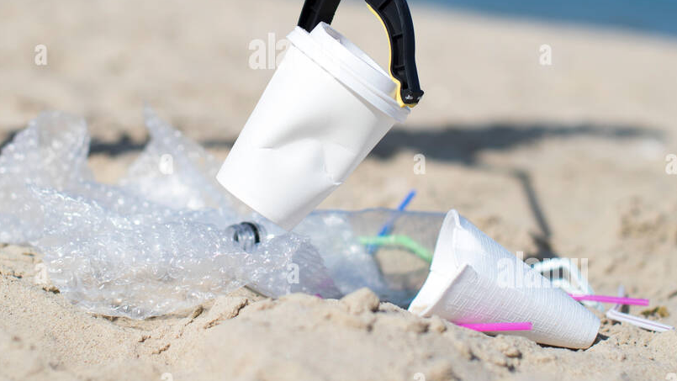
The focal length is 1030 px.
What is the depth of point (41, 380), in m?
0.508
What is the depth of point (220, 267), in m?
0.593
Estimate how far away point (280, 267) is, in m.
0.598
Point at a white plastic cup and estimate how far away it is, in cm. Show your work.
Location: (311, 125)
Edge pixels: (254, 209), (361, 50)
Size in pixels = √((361 − 254)² + (209 − 50)²) = 192 px
Real size ≈ 10.5 cm
Distance = focal length × real size / size in pixels = 1030 × 10.5 / 192 = 56.3 cm
